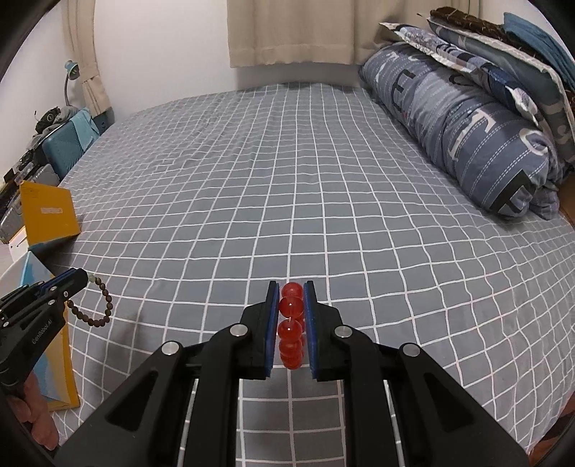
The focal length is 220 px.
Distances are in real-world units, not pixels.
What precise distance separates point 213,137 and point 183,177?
23.4 cm

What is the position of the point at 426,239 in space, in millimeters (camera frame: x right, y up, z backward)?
(204, -9, -296)

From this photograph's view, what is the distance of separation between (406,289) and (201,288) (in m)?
0.262

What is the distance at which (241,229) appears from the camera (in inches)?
13.29

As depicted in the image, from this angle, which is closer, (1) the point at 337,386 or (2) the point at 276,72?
(1) the point at 337,386

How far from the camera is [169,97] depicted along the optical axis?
86.4 cm

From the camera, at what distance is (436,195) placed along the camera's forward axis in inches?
15.33

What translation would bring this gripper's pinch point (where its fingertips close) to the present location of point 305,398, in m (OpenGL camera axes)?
(0.011, -0.126, -0.044)

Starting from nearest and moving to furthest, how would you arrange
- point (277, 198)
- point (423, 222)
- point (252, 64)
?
point (423, 222) < point (277, 198) < point (252, 64)

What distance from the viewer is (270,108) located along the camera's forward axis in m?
0.739

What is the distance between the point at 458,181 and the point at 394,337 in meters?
0.434

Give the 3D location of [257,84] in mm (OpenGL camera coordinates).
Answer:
(-173, 713, -871)

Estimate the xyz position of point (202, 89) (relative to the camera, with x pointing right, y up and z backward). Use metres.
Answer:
(-0.455, 0.720, -0.864)

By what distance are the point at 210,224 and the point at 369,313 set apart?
275 millimetres

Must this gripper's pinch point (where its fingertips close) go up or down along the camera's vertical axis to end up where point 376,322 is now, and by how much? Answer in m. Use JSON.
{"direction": "down", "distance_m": 0.064}

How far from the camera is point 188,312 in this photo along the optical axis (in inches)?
9.32

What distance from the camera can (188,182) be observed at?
45.3 centimetres

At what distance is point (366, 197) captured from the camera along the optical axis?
0.385 m

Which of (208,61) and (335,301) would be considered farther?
(208,61)

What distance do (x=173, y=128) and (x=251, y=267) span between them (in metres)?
0.766

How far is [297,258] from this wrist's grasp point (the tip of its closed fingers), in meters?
0.165

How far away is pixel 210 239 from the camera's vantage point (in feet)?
1.068

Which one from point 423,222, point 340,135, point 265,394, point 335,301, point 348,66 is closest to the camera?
point 265,394

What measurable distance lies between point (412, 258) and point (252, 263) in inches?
8.69

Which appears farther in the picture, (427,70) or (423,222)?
(427,70)

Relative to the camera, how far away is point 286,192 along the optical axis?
0.408 m

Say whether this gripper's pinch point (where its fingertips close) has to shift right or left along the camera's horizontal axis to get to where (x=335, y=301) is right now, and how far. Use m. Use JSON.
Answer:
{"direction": "right", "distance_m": 0.048}
